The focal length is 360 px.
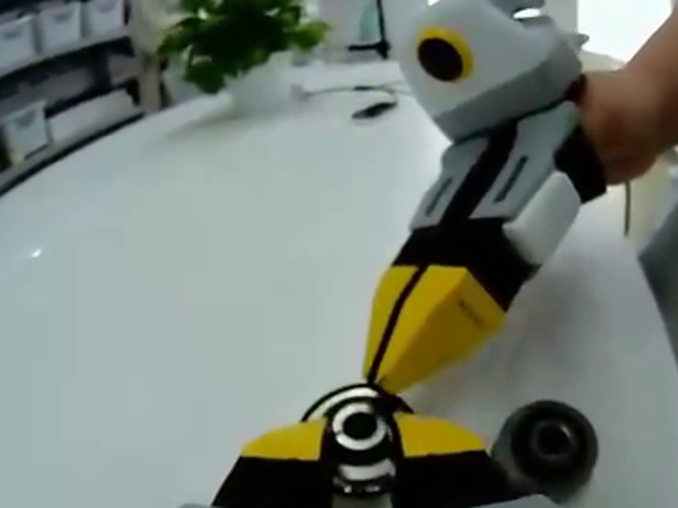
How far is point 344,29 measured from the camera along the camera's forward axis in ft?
12.90

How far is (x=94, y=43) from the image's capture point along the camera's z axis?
150.7 centimetres

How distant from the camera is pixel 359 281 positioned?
222mm

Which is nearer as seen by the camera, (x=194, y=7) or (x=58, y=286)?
(x=58, y=286)

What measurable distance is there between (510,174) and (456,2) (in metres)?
0.08

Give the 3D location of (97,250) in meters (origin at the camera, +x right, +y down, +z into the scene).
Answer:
(-0.235, -0.003, 0.294)

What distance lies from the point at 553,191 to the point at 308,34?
0.69 m

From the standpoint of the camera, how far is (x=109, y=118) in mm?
1981

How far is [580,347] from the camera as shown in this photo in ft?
0.51

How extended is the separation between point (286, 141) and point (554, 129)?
16.80 inches

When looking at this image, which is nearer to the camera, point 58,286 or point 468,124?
point 468,124

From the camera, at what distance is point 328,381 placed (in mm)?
162

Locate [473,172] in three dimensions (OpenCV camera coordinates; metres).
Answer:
(0.062, -0.038, 0.157)

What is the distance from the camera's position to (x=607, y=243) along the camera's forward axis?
224 mm

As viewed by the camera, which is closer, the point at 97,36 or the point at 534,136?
the point at 534,136

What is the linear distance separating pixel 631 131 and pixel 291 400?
21.6 cm

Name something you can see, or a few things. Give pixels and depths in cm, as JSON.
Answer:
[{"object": "bare metal wheel", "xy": [546, 449], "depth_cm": 10.0}, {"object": "small metal wheel", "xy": [357, 427], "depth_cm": 12.1}]

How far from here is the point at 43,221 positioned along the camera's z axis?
393 mm
